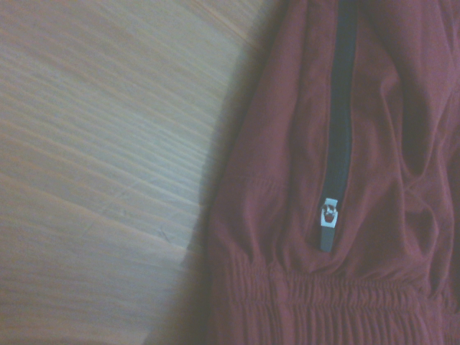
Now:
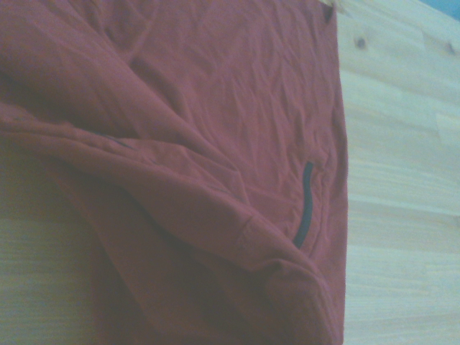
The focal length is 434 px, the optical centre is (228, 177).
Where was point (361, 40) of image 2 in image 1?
out of view
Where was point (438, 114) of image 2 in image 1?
out of view
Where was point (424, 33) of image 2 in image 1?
out of view
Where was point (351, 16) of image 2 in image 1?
out of view
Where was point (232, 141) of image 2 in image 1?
out of view
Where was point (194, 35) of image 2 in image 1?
out of view
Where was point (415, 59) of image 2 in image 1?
out of view
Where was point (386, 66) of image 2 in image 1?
out of view
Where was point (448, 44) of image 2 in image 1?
out of view
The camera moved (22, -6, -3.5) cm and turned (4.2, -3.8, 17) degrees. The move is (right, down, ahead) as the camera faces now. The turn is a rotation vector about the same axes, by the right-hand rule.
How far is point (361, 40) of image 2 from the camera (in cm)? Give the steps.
In image 1: out of view, so can't triangulate
Depth ≈ 51.3 cm
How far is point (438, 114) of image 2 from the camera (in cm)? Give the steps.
In image 1: out of view, so can't triangulate
Depth ≈ 55.2 cm
